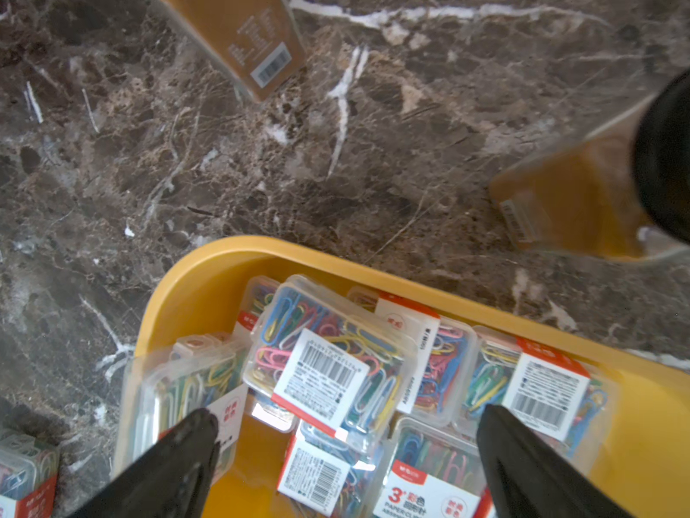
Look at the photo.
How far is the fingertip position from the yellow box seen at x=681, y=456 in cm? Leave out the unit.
14.5
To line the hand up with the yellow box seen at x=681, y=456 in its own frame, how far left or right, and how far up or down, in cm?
right 13.9 and down 3.6
